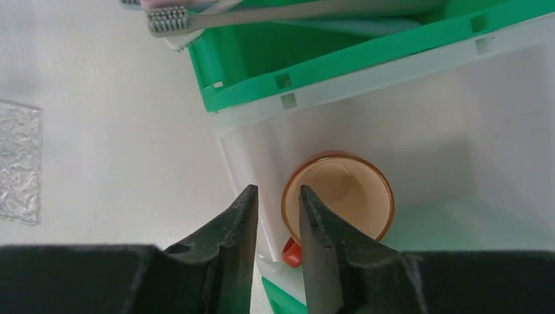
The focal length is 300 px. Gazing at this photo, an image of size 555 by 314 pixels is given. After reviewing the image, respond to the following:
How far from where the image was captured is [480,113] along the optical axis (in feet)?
0.648

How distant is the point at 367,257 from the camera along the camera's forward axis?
0.067 m

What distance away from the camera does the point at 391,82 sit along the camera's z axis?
13.6cm

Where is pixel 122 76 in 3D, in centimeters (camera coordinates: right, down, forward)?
(-11.7, -6.1, 22.4)

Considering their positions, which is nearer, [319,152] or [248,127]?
[248,127]

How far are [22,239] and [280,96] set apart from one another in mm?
278

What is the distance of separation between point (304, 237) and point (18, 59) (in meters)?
0.263

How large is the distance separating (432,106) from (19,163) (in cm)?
33.1

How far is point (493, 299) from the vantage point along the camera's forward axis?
30 mm

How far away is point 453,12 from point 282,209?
164 millimetres

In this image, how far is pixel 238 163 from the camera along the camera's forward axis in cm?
18.6

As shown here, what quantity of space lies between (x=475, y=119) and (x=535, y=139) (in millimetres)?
60

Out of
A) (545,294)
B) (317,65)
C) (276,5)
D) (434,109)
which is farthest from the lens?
(434,109)

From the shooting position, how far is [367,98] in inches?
8.29

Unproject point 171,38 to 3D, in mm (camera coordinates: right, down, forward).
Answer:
(-56, -62, 155)

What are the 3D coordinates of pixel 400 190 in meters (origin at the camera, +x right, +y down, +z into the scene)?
(0.093, 0.025, 0.222)

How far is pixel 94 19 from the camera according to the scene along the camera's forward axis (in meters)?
0.217

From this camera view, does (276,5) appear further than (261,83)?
Yes

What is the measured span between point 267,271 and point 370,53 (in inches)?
5.99

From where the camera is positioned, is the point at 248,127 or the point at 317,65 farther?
the point at 248,127

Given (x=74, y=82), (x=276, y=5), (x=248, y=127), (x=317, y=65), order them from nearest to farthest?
(x=317, y=65) → (x=276, y=5) → (x=248, y=127) → (x=74, y=82)

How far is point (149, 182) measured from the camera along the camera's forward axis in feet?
0.789

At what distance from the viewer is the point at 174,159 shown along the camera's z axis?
0.234 meters
